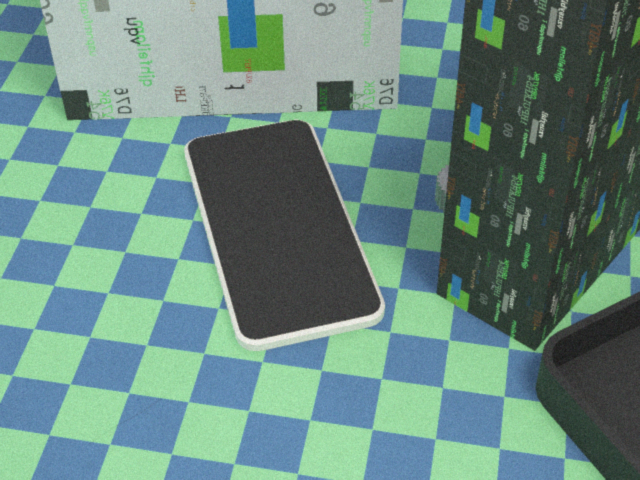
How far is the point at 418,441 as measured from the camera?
526 millimetres

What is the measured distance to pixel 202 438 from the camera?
0.528 meters

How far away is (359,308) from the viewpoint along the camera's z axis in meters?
0.571

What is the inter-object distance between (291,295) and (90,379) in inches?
4.26

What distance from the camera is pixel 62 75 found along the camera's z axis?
0.661m

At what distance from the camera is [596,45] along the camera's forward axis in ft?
1.397

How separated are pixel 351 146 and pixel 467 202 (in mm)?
153

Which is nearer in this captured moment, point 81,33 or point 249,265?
point 249,265

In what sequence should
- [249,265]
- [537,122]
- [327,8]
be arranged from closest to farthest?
[537,122], [249,265], [327,8]

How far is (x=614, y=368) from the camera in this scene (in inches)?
21.65

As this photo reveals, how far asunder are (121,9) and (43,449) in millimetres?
249

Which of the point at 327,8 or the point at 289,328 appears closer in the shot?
the point at 289,328

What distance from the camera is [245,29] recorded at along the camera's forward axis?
2.108 feet

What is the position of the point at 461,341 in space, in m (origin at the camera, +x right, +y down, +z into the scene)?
(0.071, 0.051, 0.566)

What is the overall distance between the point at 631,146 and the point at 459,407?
0.147 metres

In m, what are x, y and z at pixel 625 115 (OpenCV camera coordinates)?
(0.134, -0.055, 0.496)

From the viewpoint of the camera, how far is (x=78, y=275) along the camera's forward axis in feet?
1.967
